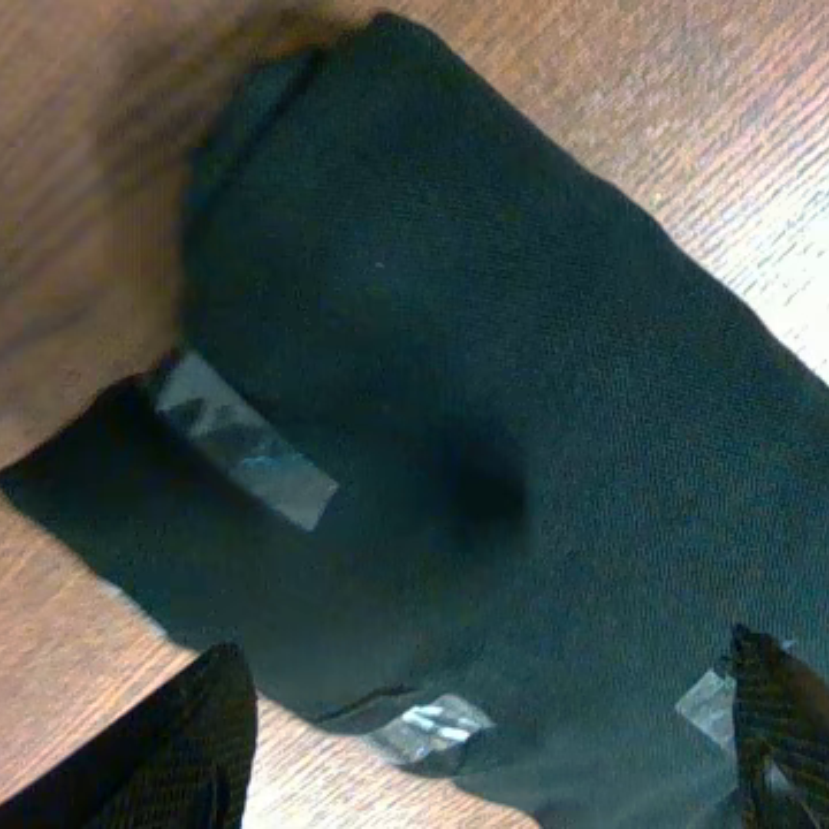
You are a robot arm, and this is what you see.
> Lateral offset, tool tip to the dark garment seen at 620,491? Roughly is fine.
3cm to the right, more or less.
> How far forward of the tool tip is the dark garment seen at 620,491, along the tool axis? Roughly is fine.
Still 5cm.
